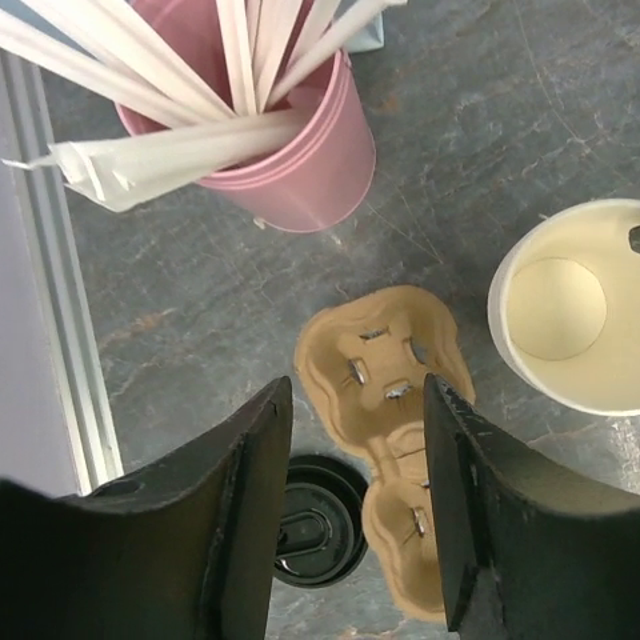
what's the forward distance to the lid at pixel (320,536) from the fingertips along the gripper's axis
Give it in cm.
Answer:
3.3
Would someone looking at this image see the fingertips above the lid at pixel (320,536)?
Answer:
yes
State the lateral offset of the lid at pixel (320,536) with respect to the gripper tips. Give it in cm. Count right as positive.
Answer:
-2.7
